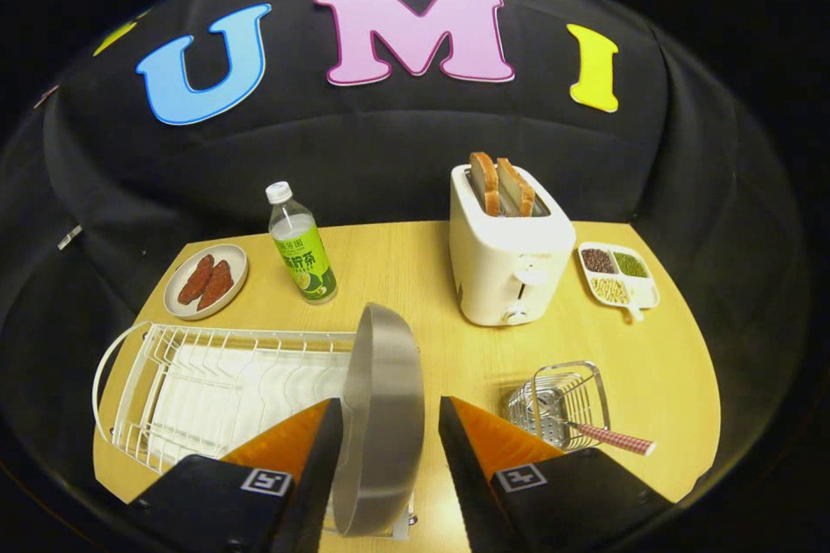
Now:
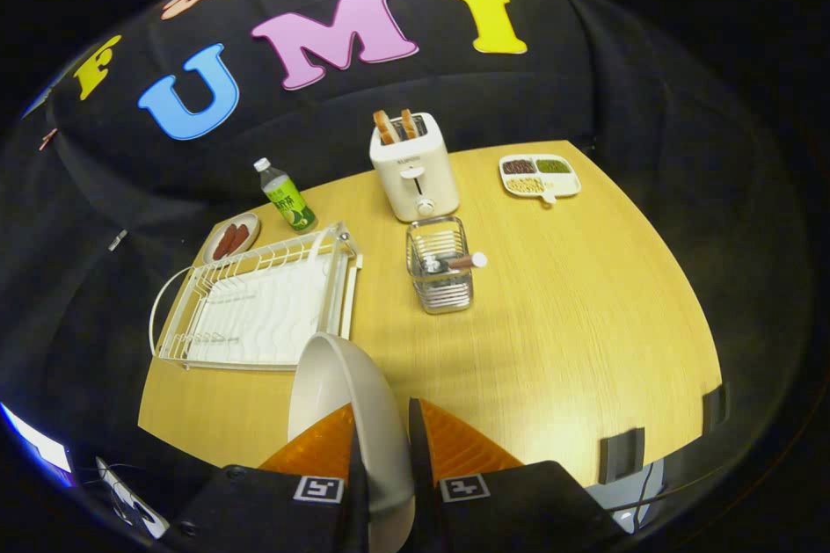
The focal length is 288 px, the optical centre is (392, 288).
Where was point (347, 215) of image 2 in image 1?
[383, 291]
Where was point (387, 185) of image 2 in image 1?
[479, 278]
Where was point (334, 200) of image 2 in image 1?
[359, 259]
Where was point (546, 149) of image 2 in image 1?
[619, 238]
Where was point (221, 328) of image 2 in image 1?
[194, 427]
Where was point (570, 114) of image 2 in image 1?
[626, 188]
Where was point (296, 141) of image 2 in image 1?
[321, 160]
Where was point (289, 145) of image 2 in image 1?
[310, 162]
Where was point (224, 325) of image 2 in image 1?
[199, 424]
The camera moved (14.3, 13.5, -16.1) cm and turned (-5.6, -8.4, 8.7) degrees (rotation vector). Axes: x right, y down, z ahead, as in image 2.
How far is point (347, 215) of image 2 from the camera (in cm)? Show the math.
Match in image 1: (383, 291)
Lens distortion: too large to triangulate
Depth: about 59.7 cm
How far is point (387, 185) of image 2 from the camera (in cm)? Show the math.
Match in image 1: (479, 278)
Lens distortion: too large to triangulate
Depth: about 44.4 cm
